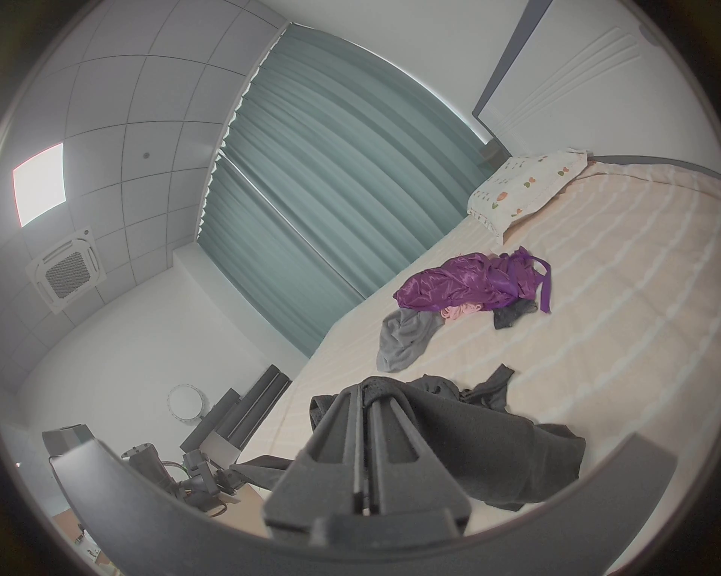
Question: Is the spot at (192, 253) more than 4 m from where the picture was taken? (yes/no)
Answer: no

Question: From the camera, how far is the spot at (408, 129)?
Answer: about 1.19 m

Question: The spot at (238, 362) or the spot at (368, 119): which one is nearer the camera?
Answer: the spot at (368, 119)

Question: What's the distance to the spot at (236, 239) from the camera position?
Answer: about 2.29 m

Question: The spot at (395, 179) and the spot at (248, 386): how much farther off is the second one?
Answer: about 0.97 m

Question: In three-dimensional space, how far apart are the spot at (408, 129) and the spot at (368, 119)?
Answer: about 0.32 m

